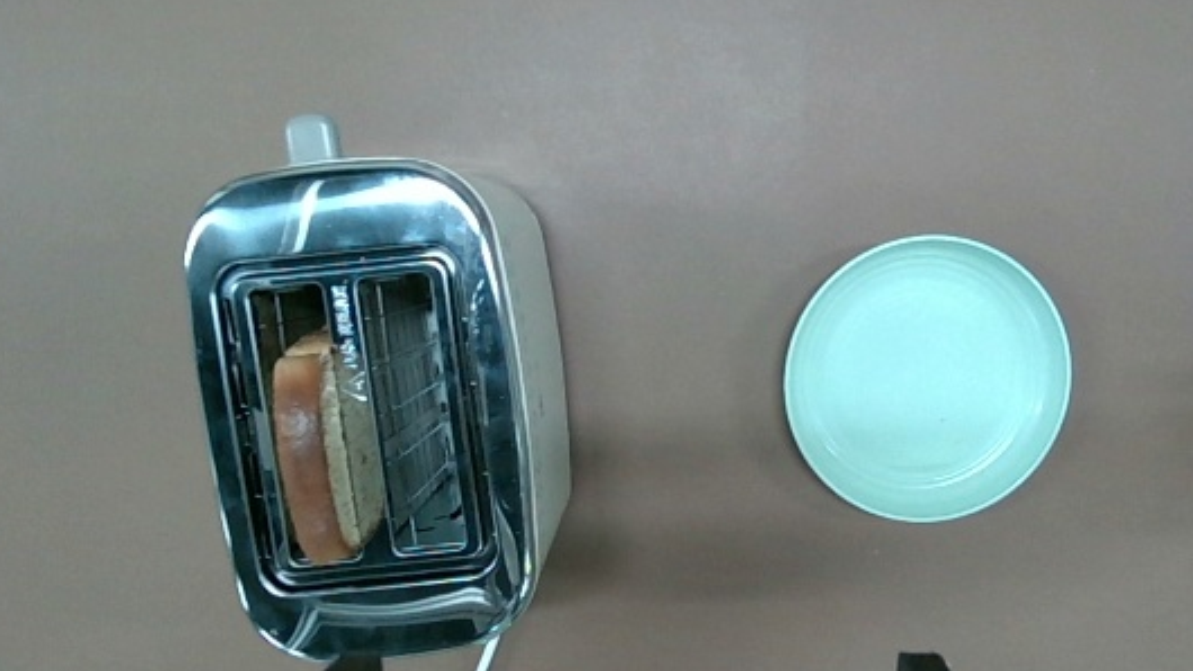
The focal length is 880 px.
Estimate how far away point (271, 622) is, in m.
0.434
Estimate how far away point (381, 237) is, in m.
0.410
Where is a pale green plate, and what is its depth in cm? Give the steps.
Location: (928, 361)
Edge pixels: (786, 379), (1070, 379)
Size in the image = 1070 − 786 = 284 px
True size ≈ 19.7 cm
Distance = focal length × true size ÷ size in the image = 880 × 19.7 ÷ 284 = 61.0 cm
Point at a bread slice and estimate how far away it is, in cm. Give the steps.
Location: (327, 455)
Edge pixels: (308, 336), (345, 556)
Size in the image = √((345 − 308)² + (556 − 336)²) = 223 px
True size ≈ 10.4 cm
Distance = focal length × true size ÷ size in the image = 880 × 10.4 ÷ 223 = 41.0 cm
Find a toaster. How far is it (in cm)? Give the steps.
Location: (413, 260)
Edge pixels: (351, 158), (417, 652)
Size in the image = √((417 − 351)² + (652 − 158)²) = 498 px
True size ≈ 24.6 cm
Distance = focal length × true size ÷ size in the image = 880 × 24.6 ÷ 498 = 43.5 cm
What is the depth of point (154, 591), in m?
0.616
